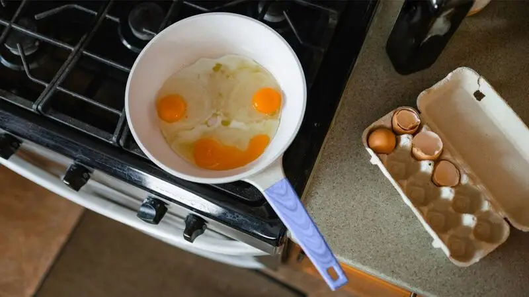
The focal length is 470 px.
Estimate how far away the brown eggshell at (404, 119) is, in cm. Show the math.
Endpoints: (391, 120), (420, 120)
Real span ≈ 4.1 cm
Span in the image = 420 − 391 = 29 px
Distance = focal length × real span / span in the image = 470 × 4.1 / 29 = 66.4 cm
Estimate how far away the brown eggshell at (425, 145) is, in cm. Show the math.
Endpoints: (411, 145), (443, 145)
Real span ≈ 4.3 cm
Span in the image = 443 − 411 = 32 px
Distance = focal length × real span / span in the image = 470 × 4.3 / 32 = 63.2 cm
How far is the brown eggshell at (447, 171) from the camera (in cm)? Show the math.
Endpoints: (432, 175), (460, 175)
Real span ≈ 3.8 cm
Span in the image = 460 − 432 = 28 px
Distance = focal length × real span / span in the image = 470 × 3.8 / 28 = 63.8 cm
